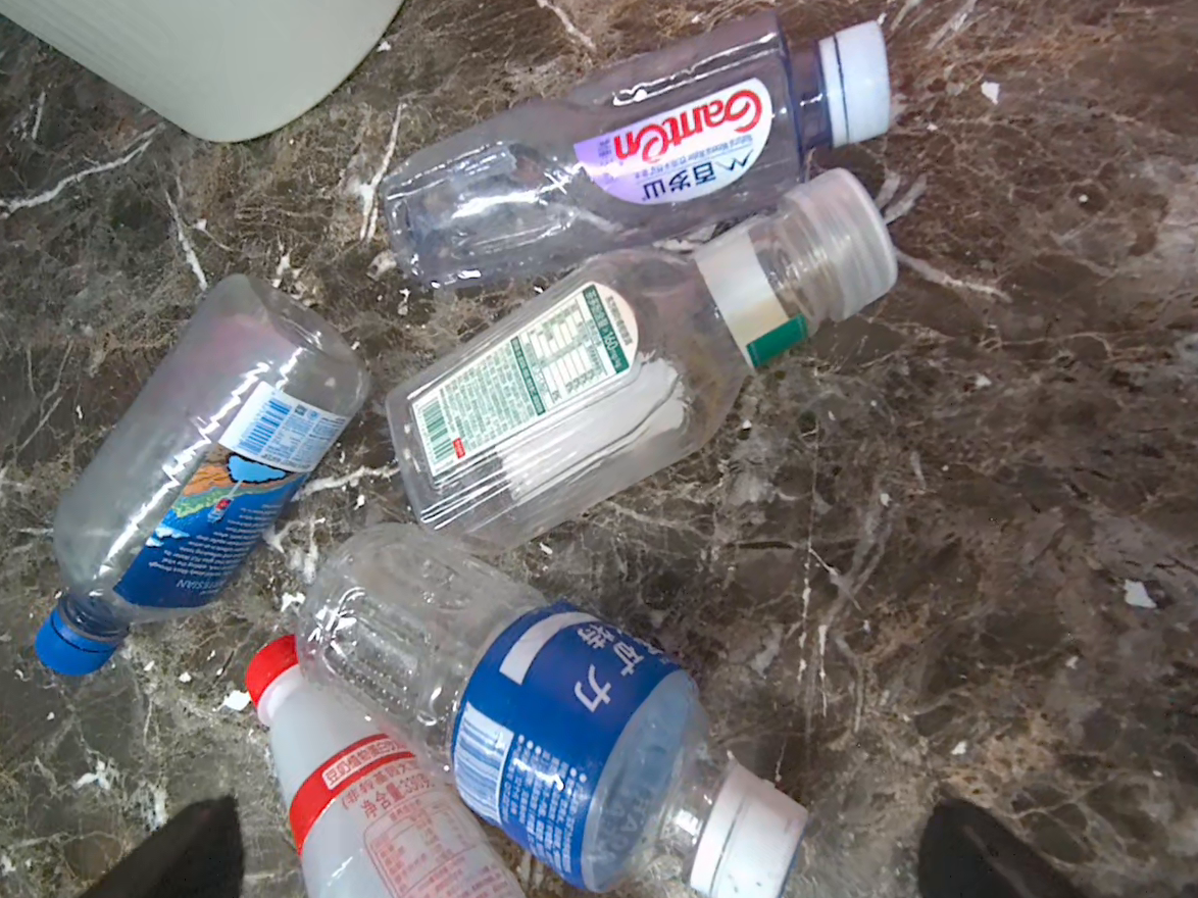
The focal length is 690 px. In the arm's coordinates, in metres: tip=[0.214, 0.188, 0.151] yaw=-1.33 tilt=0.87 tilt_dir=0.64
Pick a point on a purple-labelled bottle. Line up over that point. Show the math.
Purple-labelled bottle: at (676, 145)
Going straight down, the gripper lands at: (730, 760)
Offset right in the image ≈ 0.000 m
Offset up in the image ≈ 0.172 m
Image right, in the arm's axes = (cos(yaw), sin(yaw)) = (cos(-1.33), sin(-1.33)) = (0.238, -0.971)
Image up, in the arm's axes = (-sin(yaw), cos(yaw)) = (0.971, 0.238)
Move = offset right · image right + offset up · image up = 0.000 · (0.238, -0.971) + 0.172 · (0.971, 0.238) = (0.167, 0.041) m
New position = tip + move = (0.214, 0.188) + (0.167, 0.041) = (0.381, 0.229) m
Length of the move = √(0.167² + 0.041²) = 0.172 m
Already lined up (within 0.02 m)? 0.172 ≥ 0.02, so no
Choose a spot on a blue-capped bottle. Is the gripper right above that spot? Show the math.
Blue-capped bottle: at (253, 395)
Going straight down, the gripper lands at: (730, 760)
Offset right in the image ≈ -0.168 m
Offset up in the image ≈ 0.117 m
Image right, in the arm's axes = (cos(yaw), sin(yaw)) = (cos(-1.33), sin(-1.33)) = (0.238, -0.971)
Image up, in the arm's axes = (-sin(yaw), cos(yaw)) = (0.971, 0.238)
Move = offset right · image right + offset up · image up = -0.168 · (0.238, -0.971) + 0.117 · (0.971, 0.238) = (0.074, 0.191) m
New position = tip + move = (0.214, 0.188) + (0.074, 0.191) = (0.288, 0.379) m
Length of the move = √(0.074² + 0.191²) = 0.205 m
Lined up (within 0.02 m)? 0.205 ≥ 0.02, so no
